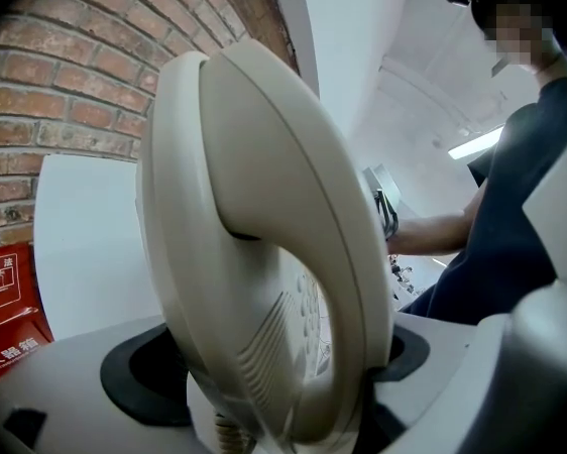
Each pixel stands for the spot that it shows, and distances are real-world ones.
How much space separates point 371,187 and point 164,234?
20.9 cm

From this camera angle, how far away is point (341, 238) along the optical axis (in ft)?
0.157

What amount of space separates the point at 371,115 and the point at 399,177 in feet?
4.302

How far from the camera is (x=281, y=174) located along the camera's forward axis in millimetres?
50

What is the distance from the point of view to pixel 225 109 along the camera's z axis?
51 millimetres

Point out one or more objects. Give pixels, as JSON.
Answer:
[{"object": "handset", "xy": [278, 251]}]

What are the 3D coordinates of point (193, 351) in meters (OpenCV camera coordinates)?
(-0.037, 0.052, 0.046)

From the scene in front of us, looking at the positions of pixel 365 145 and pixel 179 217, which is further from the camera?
pixel 365 145

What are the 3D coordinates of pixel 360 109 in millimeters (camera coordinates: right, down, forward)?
(1019, -1530, 1625)

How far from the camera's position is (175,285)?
1.73 inches

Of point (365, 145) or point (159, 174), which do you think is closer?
point (159, 174)

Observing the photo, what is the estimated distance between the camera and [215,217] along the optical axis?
5.3 centimetres

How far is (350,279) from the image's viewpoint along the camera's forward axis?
0.158 feet

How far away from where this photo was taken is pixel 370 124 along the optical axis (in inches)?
98.70

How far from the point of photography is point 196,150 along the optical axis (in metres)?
0.049

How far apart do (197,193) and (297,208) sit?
0.113 feet
